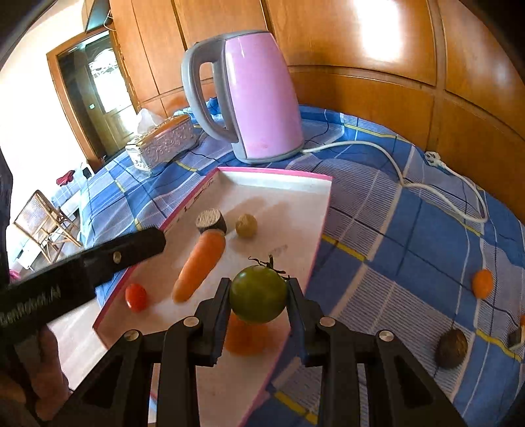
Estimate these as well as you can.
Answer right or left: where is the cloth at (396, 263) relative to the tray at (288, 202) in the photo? right
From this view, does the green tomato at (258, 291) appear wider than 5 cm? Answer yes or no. no
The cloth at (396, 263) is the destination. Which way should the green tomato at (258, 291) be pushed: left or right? right
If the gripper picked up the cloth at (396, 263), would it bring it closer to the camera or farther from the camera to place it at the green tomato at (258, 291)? closer
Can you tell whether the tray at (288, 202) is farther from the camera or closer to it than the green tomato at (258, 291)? farther
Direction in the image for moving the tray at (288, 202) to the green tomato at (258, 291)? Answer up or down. down
